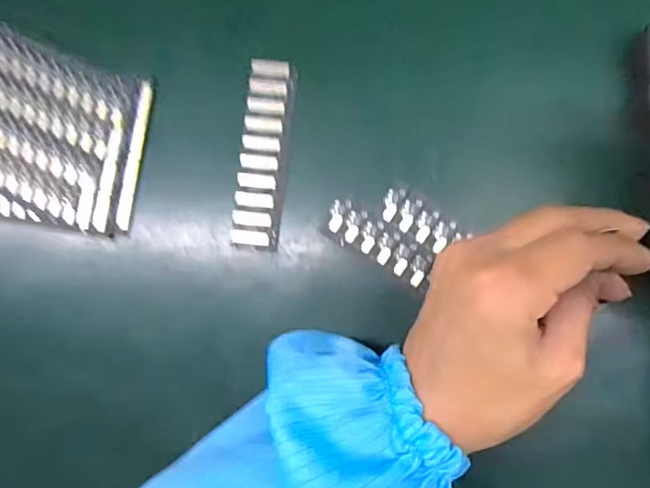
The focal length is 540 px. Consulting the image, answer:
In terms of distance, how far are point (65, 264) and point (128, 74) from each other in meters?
0.113

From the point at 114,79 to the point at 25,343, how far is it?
163 mm

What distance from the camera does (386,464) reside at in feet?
0.674

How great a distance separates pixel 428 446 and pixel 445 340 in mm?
43

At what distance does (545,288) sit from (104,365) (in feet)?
0.813

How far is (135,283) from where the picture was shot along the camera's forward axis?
30.5cm

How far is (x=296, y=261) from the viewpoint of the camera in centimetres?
28.6

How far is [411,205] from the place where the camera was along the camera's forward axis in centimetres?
27.2

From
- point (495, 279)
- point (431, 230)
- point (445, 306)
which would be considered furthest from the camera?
point (431, 230)

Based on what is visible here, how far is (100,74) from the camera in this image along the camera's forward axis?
12.53 inches

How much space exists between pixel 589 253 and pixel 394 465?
4.32 inches

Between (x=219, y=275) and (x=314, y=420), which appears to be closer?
(x=314, y=420)

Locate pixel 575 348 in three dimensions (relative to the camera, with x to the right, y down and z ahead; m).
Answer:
(0.099, 0.041, 0.202)

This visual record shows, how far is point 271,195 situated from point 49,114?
0.141 metres

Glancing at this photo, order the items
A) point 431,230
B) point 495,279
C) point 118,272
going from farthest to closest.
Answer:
point 118,272, point 431,230, point 495,279

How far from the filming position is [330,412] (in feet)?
0.695

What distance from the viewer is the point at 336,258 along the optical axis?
281 mm

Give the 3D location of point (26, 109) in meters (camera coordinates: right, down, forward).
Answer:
(-0.171, -0.077, 0.327)

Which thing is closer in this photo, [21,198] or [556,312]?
[556,312]

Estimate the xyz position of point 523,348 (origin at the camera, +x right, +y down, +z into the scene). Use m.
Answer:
(0.071, 0.037, 0.185)

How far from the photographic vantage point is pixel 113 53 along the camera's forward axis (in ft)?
1.030

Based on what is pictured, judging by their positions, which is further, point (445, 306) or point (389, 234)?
point (389, 234)

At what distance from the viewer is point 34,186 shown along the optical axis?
1.051 ft
